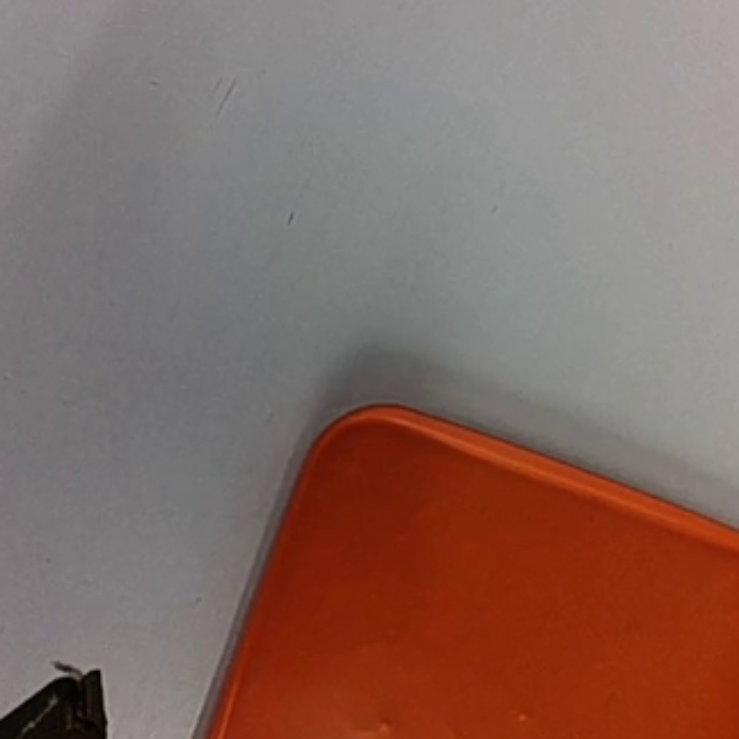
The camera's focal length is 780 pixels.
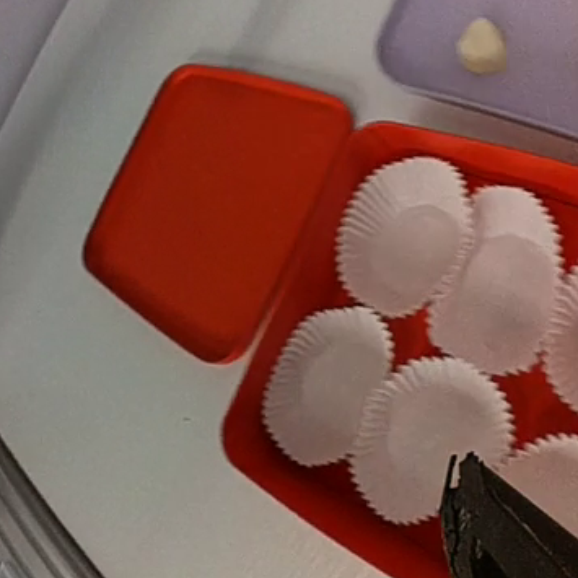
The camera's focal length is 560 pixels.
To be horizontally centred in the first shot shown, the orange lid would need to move left.
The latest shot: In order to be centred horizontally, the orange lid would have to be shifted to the right.
